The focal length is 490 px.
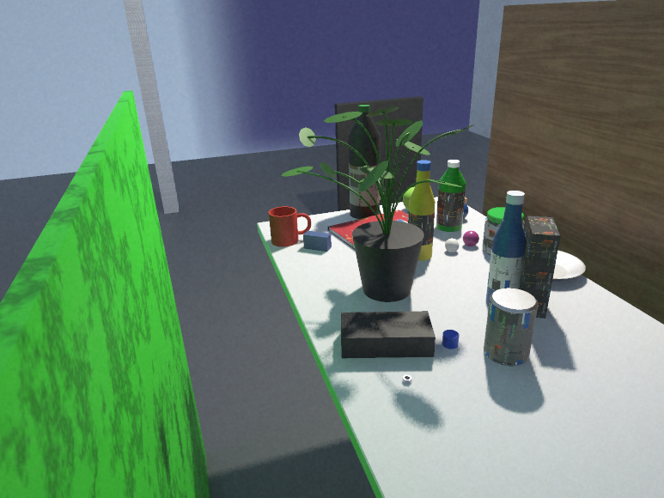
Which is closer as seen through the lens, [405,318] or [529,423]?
[529,423]

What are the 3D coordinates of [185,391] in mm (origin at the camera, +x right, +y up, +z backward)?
(-388, -378, -1307)

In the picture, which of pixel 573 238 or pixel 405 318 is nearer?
pixel 405 318

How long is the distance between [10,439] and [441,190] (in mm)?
1165

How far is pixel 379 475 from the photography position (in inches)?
24.70

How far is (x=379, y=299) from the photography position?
3.298 ft

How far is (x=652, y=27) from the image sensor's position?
3.202 ft

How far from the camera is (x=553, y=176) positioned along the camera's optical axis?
4.279ft

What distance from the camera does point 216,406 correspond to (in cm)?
191.9

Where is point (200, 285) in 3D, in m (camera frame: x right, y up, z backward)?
(-0.748, -0.208, -2.803)

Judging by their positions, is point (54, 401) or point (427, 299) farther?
point (427, 299)

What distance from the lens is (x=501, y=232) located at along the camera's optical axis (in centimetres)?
91.2

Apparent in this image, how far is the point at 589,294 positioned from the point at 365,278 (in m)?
0.46

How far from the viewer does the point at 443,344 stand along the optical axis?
2.830 ft

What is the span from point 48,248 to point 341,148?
8.688 feet

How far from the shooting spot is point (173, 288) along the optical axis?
109.70 inches

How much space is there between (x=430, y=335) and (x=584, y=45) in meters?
0.81
